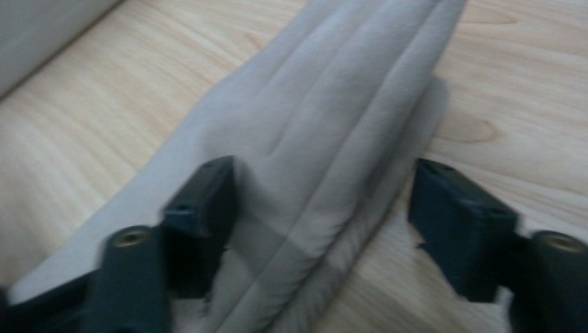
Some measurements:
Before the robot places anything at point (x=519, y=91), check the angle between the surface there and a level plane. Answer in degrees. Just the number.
0
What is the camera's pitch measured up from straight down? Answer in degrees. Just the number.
32
